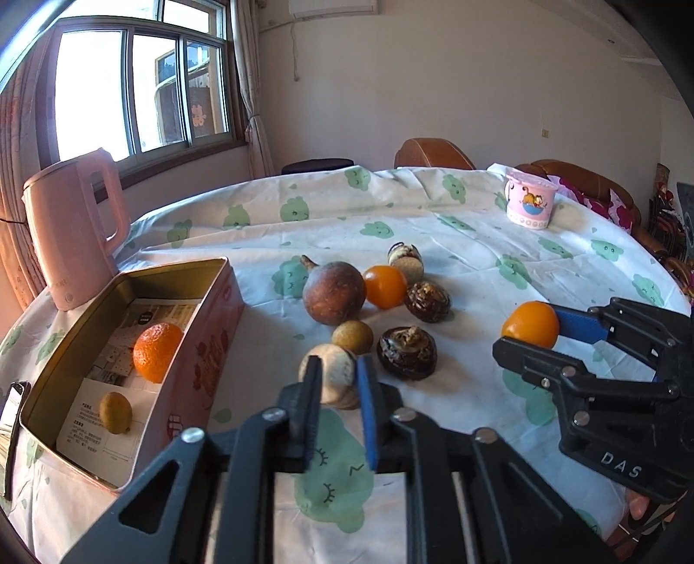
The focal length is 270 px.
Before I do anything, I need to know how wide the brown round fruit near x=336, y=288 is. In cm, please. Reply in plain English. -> A grasp on the brown round fruit near x=336, y=288 requires a jaw opening of about 4.5 cm.
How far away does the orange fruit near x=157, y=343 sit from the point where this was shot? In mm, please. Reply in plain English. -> The z-distance from the camera to the orange fruit near x=157, y=343 is 146 mm.
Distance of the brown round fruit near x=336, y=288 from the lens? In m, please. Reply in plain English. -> The brown round fruit near x=336, y=288 appears at a camera distance of 0.180 m.
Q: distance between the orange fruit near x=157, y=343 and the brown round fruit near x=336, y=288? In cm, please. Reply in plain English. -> The estimated distance from the brown round fruit near x=336, y=288 to the orange fruit near x=157, y=343 is 13.0 cm.
